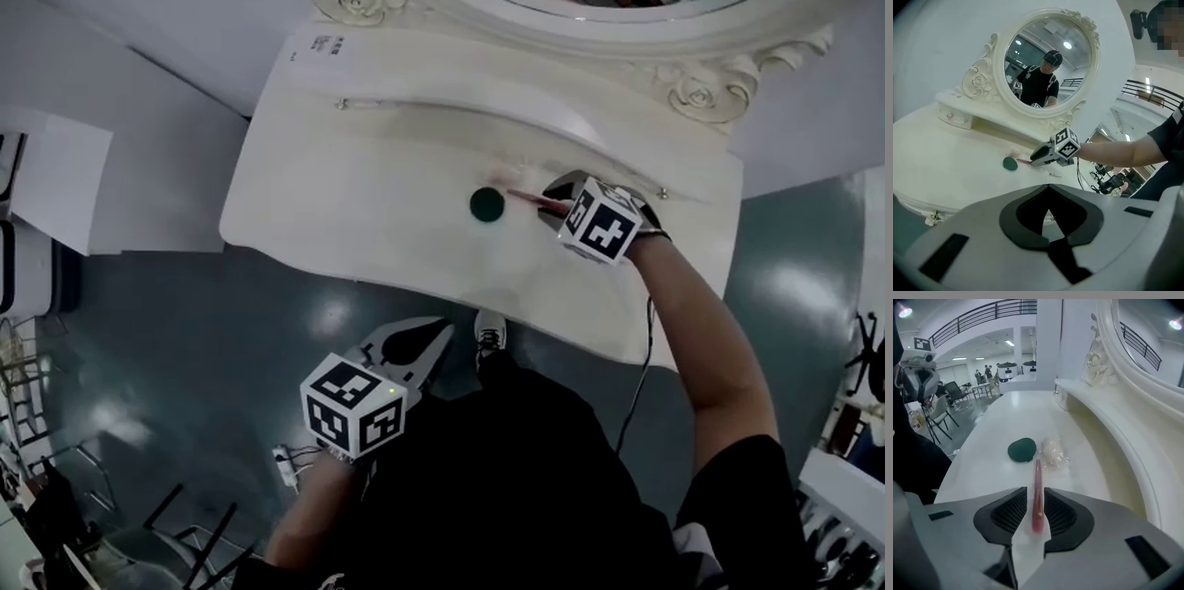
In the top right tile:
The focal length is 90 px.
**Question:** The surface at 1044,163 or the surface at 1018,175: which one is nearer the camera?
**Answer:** The surface at 1018,175

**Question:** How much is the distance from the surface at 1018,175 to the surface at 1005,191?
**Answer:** 7.9 cm

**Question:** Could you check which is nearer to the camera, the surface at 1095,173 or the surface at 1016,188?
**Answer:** The surface at 1016,188

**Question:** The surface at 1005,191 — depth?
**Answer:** 21.4 cm

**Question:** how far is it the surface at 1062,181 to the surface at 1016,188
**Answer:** 23.4 cm

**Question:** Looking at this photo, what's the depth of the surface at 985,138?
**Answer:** 34.4 cm

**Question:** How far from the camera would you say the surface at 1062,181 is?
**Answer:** 38.2 cm

